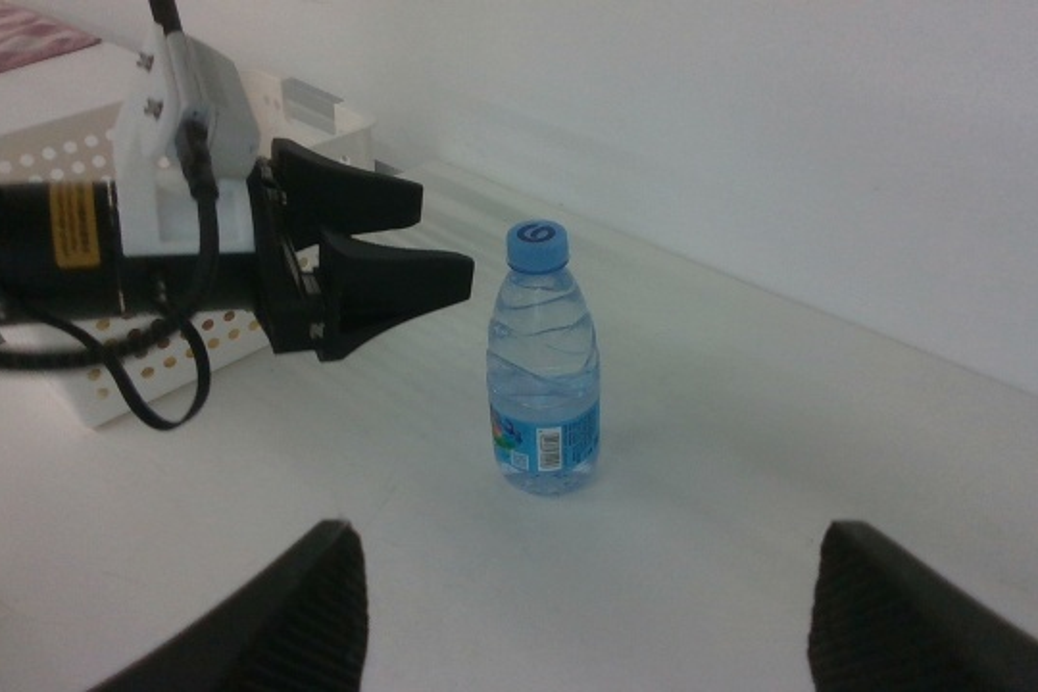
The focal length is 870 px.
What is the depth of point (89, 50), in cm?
114.3
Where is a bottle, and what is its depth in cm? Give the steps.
Pixel: (541, 325)
Opposite edges: (487, 358), (598, 358)
Size in the image = 598 - 487 = 111 px
Real size: about 6.0 cm
Distance = focal length * real size / size in the image = 870 * 6.0 / 111 = 47.0 cm
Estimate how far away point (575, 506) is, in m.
0.51
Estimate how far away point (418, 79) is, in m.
0.86
